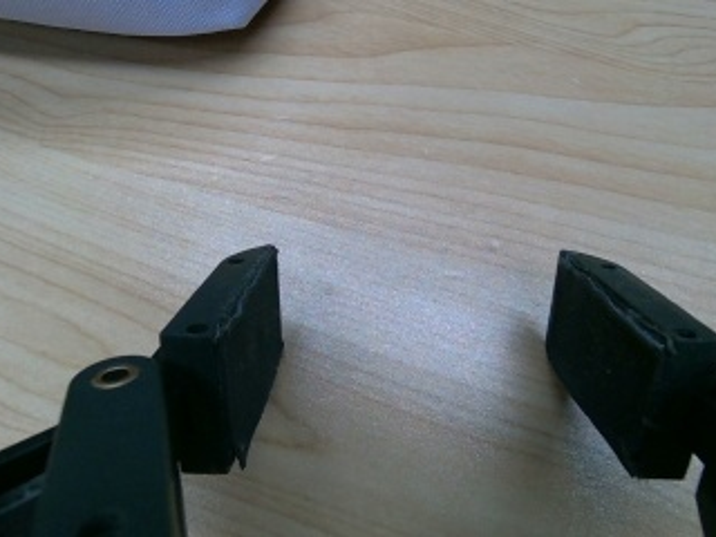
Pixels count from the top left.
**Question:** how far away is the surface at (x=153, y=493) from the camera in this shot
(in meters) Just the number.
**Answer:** 0.047

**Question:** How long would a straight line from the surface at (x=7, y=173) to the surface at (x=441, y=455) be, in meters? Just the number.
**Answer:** 0.132

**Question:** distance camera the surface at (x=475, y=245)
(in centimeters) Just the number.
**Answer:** 11.9

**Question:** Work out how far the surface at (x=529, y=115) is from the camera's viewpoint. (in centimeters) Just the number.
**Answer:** 14.0

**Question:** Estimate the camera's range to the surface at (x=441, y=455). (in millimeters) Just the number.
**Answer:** 95

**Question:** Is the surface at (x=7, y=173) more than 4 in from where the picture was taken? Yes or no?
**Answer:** yes

